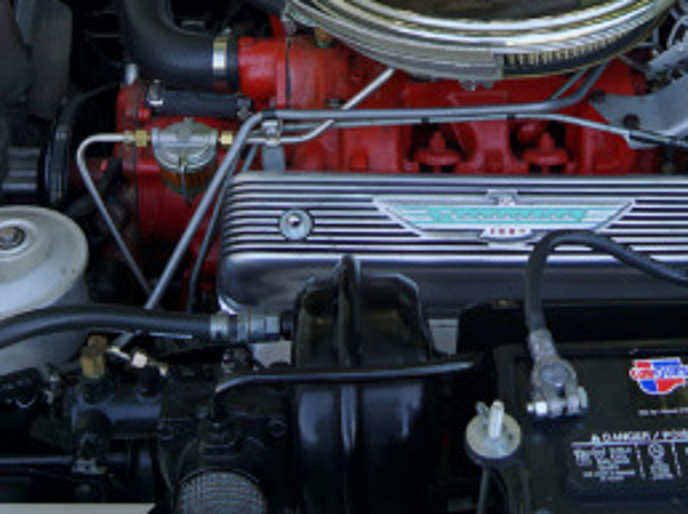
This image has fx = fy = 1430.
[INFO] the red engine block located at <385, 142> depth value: 1147mm
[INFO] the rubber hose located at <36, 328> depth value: 935mm
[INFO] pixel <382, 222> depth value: 1049mm
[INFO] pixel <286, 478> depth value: 935mm
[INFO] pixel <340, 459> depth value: 902mm
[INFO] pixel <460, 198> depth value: 1058mm
